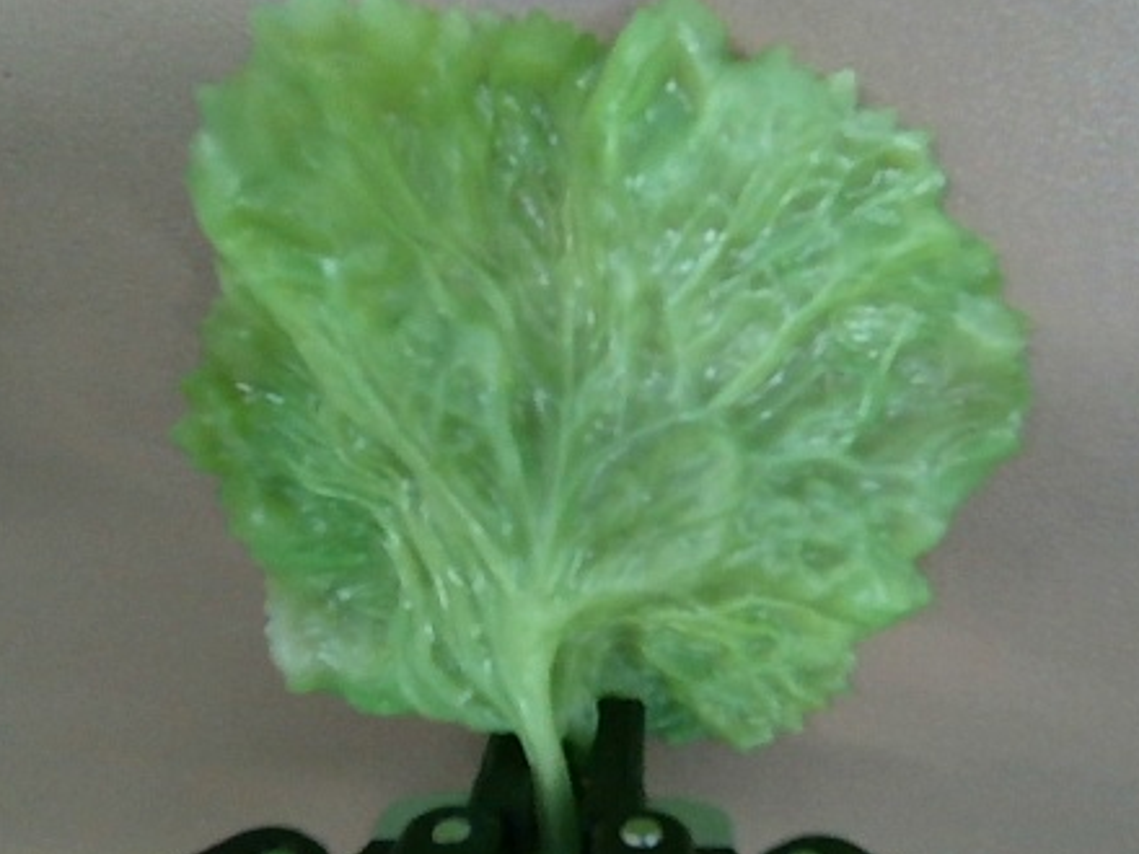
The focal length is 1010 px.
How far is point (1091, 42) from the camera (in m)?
0.13
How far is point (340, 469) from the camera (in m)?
0.13
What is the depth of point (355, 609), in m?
0.14
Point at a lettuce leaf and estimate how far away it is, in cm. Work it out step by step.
Pixel: (599, 366)
Endpoints: (188, 394), (1026, 412)
Apparent size = sqrt((1026 - 188)^2 + (412 - 394)^2) = 838 px
Real size ≈ 11.1 cm
Distance = focal length * real size / apparent size = 1010 * 11.1 / 838 = 13.4 cm
